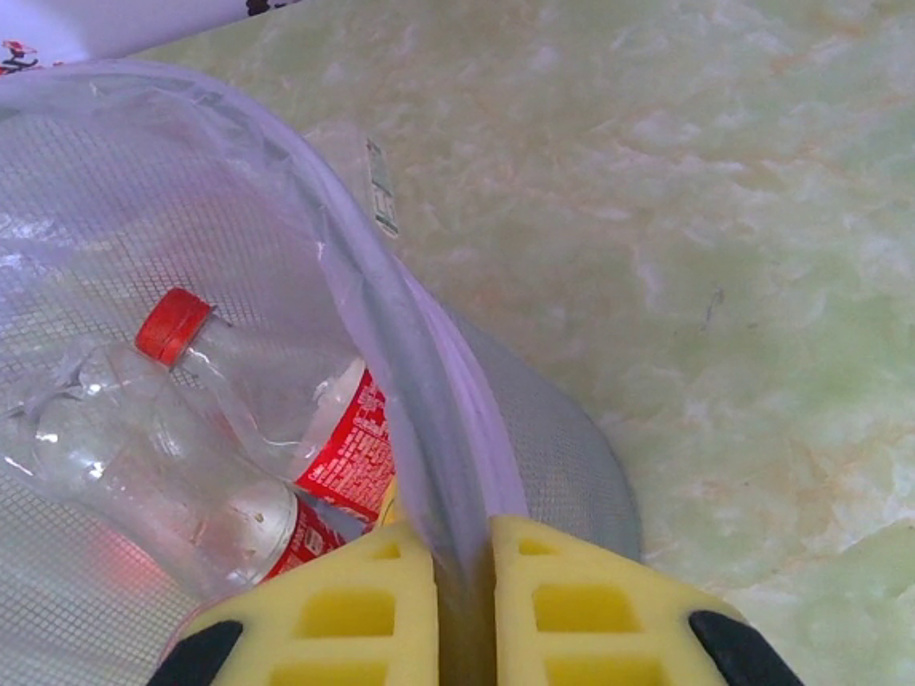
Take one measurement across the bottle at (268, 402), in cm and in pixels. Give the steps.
Actual span ≈ 5.3 cm
Edge pixels: (244, 450), (299, 345)
Span in the image = √((299 - 244)² + (450 - 345)²) = 119 px
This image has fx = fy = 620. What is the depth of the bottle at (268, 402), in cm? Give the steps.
Distance = focal length × actual span / span in the image = 620 × 5.3 / 119 = 27.6 cm
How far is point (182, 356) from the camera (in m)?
0.261
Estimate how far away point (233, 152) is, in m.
0.122
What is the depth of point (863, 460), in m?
0.294
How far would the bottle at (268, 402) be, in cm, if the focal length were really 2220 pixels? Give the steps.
Distance = focal length × actual span / span in the image = 2220 × 5.3 / 119 = 98.9 cm
